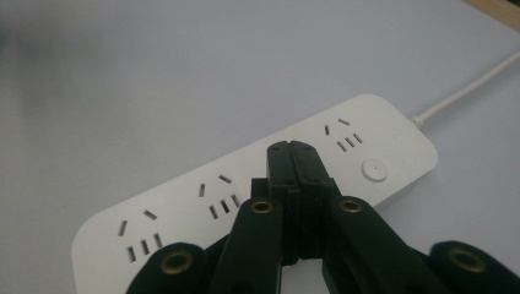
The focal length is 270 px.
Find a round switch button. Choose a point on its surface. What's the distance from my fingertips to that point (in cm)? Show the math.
Where the fingertips would meet: at (280, 162), depth ≈ 11.2 cm
Round switch button: at (372, 168), depth ≈ 15.2 cm
Ahead = object depth - fingertip depth = 15.2 - 11.2 = 4.0 cm
Right of the fingertips ≈ 5.6 cm
Down from the fingertips ≈ 0.6 cm
Distance = √(ahead² + right² + down²) = √(4.0² + 5.6² + 0.6²) = 6.9 cm
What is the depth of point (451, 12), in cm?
30.4
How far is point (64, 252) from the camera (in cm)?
15.3
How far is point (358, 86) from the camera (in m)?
0.235
